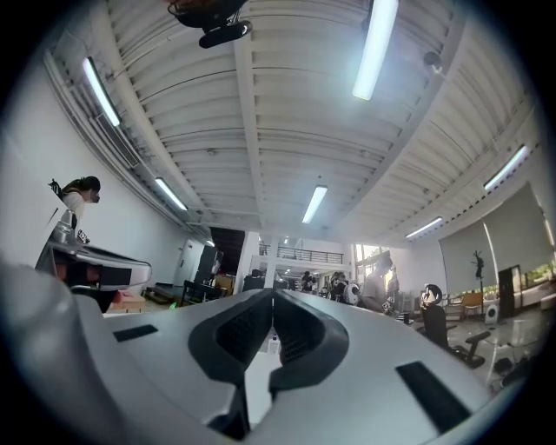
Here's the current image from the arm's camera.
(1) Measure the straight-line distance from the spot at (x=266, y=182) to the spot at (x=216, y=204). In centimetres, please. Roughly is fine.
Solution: 167 cm
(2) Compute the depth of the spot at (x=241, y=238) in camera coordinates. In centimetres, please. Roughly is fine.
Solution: 453 cm
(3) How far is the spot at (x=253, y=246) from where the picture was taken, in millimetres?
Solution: 4967 mm
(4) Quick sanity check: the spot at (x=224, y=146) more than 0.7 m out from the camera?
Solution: Yes
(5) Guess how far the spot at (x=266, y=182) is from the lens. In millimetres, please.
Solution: 2383 mm
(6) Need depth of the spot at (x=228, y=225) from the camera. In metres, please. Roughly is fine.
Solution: 3.92 m
